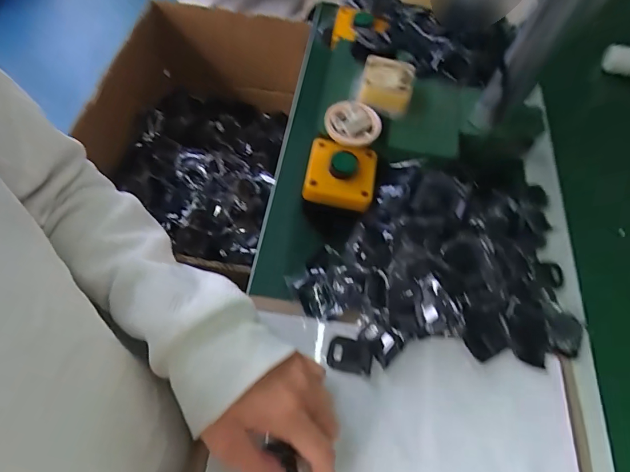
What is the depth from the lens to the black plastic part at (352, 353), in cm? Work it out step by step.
Edges: (327, 352), (372, 361)
Physical size across the view ≈ 4.1 cm
Apparent size = √((372 − 327)² + (361 − 352)²) = 46 px
Focal length ≈ 380 px
Distance = focal length × physical size / apparent size = 380 × 4.1 / 46 = 33.9 cm
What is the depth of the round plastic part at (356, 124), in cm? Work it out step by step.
Edges: (323, 124), (381, 124)
Physical size across the view ≈ 6.1 cm
Apparent size = 381 − 323 = 58 px
Distance = focal length × physical size / apparent size = 380 × 6.1 / 58 = 40.0 cm
